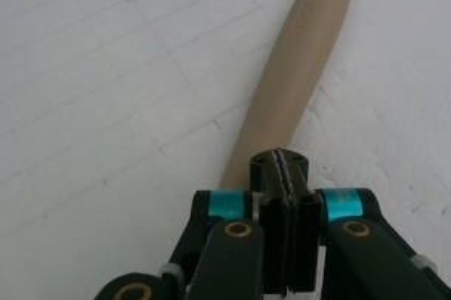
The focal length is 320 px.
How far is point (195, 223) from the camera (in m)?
0.080
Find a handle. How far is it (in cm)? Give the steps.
Location: (311, 28)
Opposite edges: (261, 78), (308, 99)
Span in pixels = √((308 − 261)² + (99 − 78)²) = 51 px
Actual span ≈ 2.1 cm
Distance = focal length × actual span / span in pixels = 320 × 2.1 / 51 = 13.2 cm
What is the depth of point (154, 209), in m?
0.116
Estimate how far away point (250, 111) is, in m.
0.118
